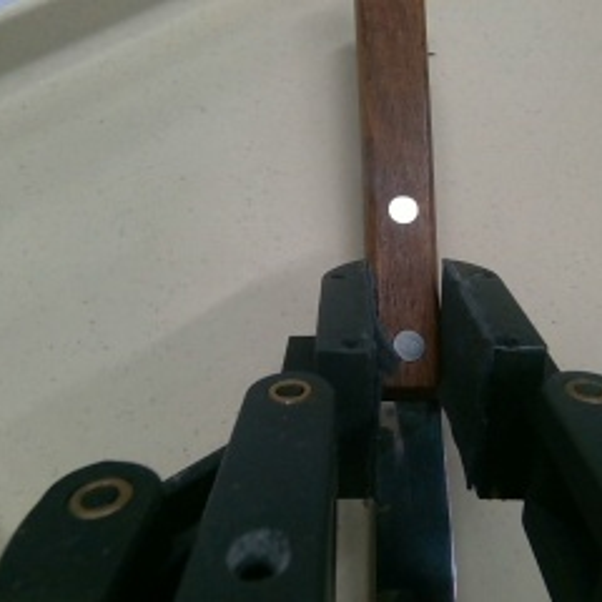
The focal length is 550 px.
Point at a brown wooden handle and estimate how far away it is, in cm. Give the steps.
Pixel: (392, 53)
Edge pixels: (367, 200), (432, 197)
Apparent size = sqrt((432 - 367)**2 + (200 - 197)**2) = 65 px
Physical size ~ 1.2 cm
Depth = focal length * physical size / apparent size = 550 * 1.2 / 65 = 10.2 cm
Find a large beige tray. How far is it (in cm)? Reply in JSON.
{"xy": [91, 211], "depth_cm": 11.3}
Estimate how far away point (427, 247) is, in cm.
9.7
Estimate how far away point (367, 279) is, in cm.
9.3
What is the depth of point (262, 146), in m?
0.126
